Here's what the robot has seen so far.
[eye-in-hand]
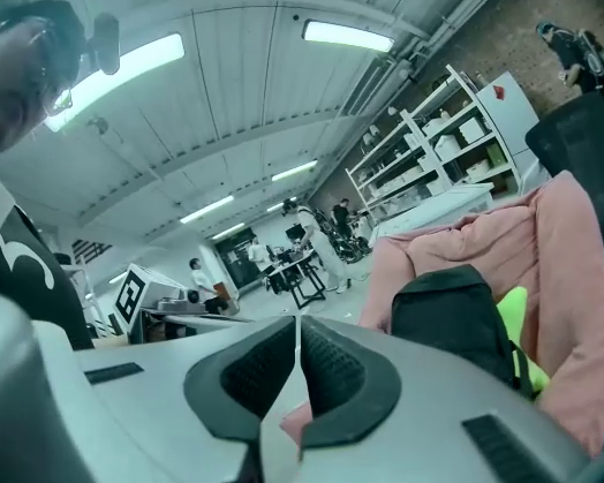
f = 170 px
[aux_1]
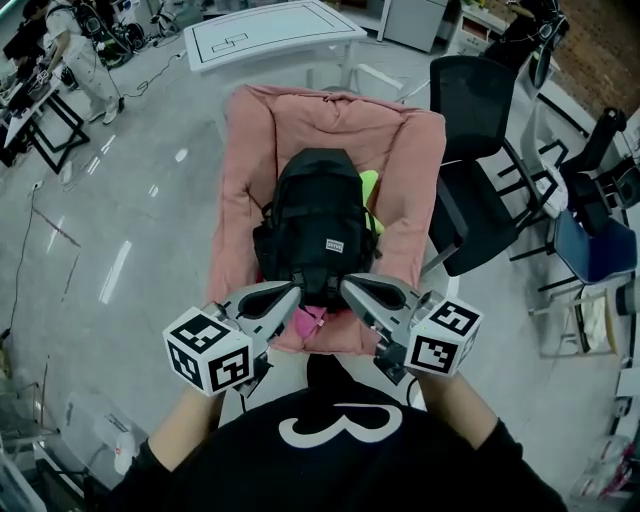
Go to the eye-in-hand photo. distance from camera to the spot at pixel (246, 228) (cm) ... 527
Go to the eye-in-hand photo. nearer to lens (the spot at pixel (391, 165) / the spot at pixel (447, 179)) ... spot at pixel (447, 179)
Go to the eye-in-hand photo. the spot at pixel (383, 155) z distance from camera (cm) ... 329
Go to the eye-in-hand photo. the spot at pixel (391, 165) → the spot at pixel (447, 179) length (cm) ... 114
